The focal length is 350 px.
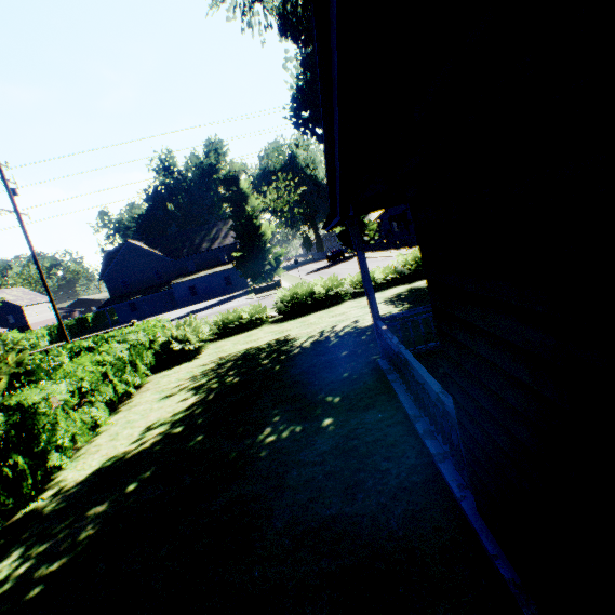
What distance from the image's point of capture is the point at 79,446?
871 cm

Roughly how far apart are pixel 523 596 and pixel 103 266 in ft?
197

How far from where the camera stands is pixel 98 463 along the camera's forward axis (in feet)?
24.7

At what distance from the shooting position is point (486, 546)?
127 inches

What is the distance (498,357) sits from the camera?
2149 mm

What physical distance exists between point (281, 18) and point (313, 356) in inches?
577

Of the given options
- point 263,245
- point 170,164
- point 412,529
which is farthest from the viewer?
point 170,164

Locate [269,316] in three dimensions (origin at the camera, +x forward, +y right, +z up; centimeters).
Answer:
(1976, -217, -49)

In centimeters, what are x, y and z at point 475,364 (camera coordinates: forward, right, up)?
(257, 124, -42)

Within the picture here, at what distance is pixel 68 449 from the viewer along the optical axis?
24.8ft

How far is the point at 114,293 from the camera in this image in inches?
2017

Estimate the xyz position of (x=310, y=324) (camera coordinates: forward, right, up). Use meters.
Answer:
(15.13, 0.13, -0.75)

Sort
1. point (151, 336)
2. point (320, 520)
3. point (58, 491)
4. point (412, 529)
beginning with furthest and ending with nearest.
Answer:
point (151, 336) > point (58, 491) > point (320, 520) > point (412, 529)

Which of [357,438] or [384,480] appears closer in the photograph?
[384,480]

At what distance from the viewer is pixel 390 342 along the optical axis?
7005 mm

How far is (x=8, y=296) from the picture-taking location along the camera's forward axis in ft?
210

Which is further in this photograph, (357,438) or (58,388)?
(58,388)

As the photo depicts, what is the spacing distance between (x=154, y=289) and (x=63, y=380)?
44.0 m

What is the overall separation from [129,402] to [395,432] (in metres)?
9.18

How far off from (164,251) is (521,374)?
57.1m

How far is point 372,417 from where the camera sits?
20.7ft

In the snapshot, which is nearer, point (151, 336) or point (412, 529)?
point (412, 529)

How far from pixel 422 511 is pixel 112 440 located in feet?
25.1
